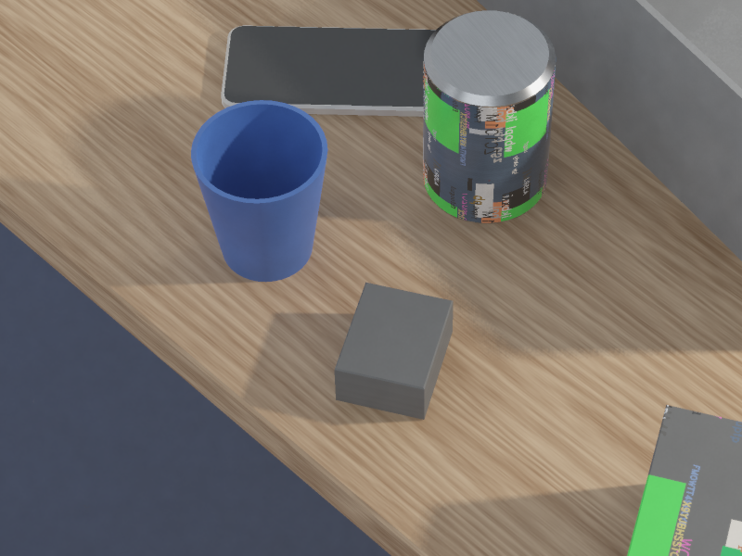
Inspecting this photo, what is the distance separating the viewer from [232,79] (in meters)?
1.36

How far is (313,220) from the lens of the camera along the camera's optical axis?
125.0cm

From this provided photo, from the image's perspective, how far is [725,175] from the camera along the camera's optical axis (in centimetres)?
124.7

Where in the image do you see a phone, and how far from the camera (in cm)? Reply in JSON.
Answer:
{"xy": [327, 69], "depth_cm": 136.5}

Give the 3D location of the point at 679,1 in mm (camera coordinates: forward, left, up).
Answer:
(1403, -196, 176)

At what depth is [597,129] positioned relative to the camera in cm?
134.2

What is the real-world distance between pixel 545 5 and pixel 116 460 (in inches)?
36.68

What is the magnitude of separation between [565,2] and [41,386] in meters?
1.01

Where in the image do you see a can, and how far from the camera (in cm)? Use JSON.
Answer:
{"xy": [487, 116], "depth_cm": 121.8}

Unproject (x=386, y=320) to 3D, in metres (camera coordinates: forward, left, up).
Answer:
(1.217, -0.008, -0.023)

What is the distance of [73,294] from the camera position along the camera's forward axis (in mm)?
2252

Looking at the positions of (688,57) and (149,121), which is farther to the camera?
(149,121)

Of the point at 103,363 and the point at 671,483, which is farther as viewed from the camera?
the point at 103,363

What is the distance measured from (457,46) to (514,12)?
151 mm

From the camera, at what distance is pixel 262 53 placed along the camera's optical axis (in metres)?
1.37

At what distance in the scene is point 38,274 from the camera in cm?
226.9

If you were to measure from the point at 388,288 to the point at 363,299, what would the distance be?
0.052 feet

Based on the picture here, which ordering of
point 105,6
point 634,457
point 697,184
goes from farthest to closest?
point 105,6, point 697,184, point 634,457

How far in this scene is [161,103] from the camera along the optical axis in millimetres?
1360
